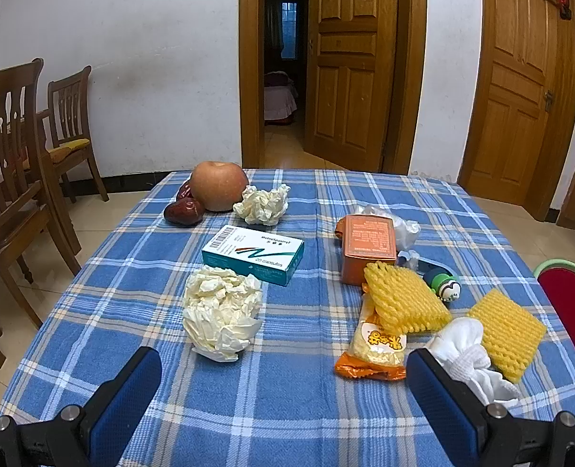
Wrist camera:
How far is the apple at (219, 185) located from the small green toy at (444, 284)?
~270mm
Farther one, the small green toy at (444, 284) or the table at (290, 431)?
The small green toy
I'd like the distance from the camera to pixel (244, 432).
~147mm
